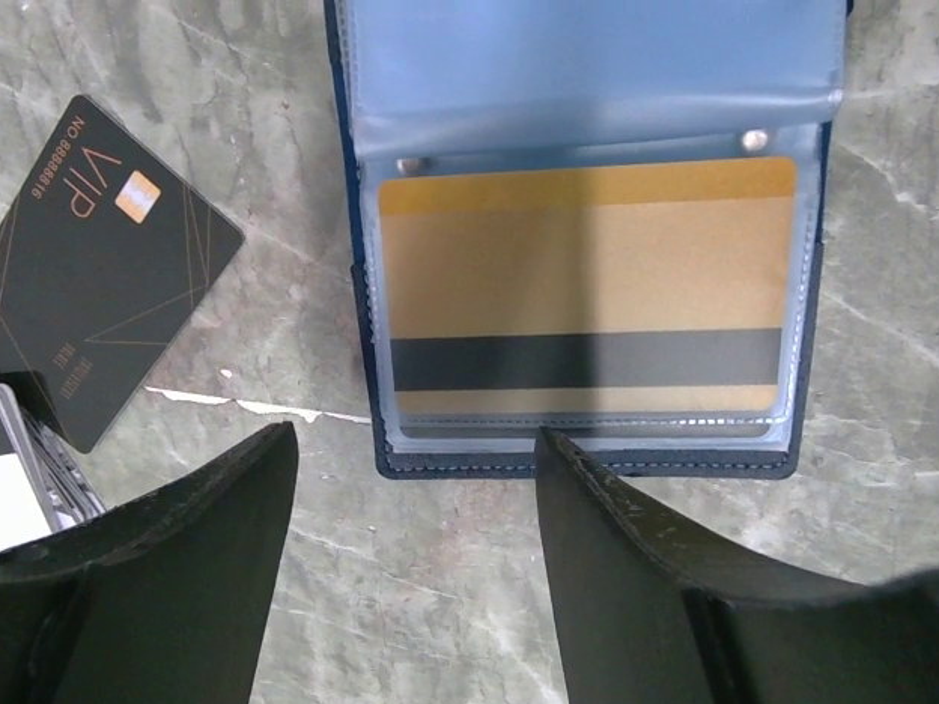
The real-world length of the orange-gold card at 586,282 comes to approximately 0.085 m.
The estimated depth of the orange-gold card at 586,282 from the camera is 0.140 m.
The depth at the black VIP card at 112,248 is 0.168 m.
A gripper closing on the orange-gold card at 586,282 needs an opening of about 0.054 m.
The estimated width of the black VIP card at 112,248 is 0.054 m.
